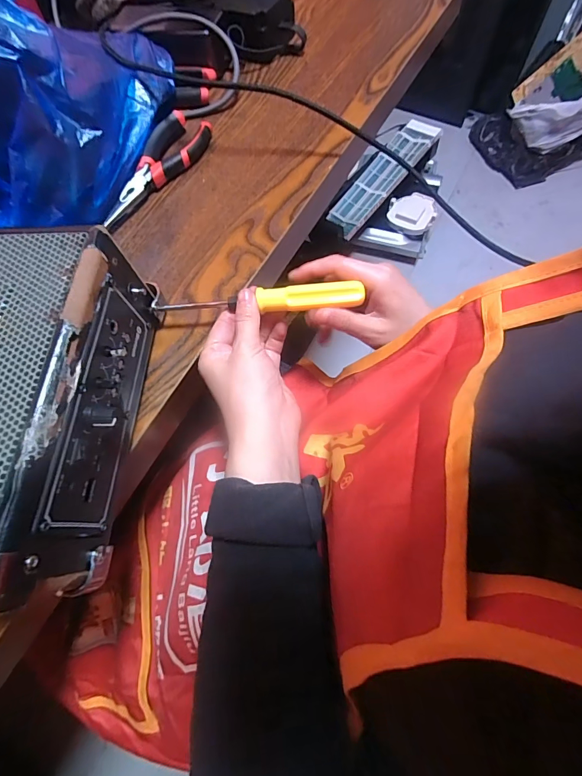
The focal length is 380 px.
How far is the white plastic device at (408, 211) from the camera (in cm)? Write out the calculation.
Edges: (386, 214), (437, 214)
Actual size ≈ 16.0 cm
Size in the image = 437 - 386 = 51 px
Distance = focal length · actual size / size in the image = 380 · 16.0 / 51 = 119.2 cm
